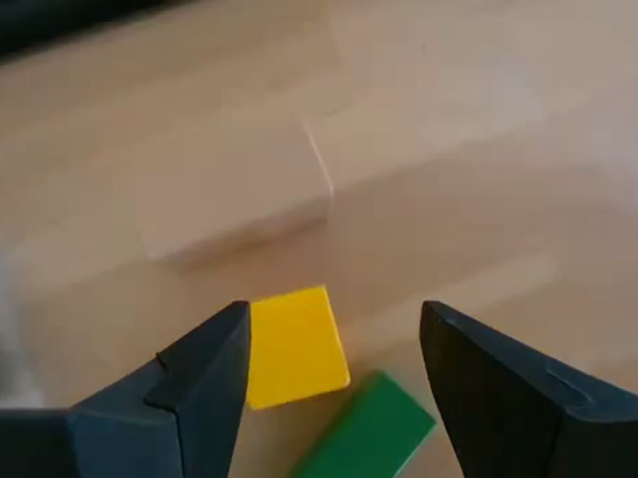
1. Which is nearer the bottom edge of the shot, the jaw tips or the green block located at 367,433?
the green block located at 367,433
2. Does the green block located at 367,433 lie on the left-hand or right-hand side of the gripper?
right
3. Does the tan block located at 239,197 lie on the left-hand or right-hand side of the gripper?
left
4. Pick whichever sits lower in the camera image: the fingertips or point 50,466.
point 50,466
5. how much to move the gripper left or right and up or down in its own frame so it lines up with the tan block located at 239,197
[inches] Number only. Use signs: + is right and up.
(-1.0, 1.0)
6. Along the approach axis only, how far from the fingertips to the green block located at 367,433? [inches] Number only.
0.6
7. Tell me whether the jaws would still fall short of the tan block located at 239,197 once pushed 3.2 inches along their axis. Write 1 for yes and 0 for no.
0
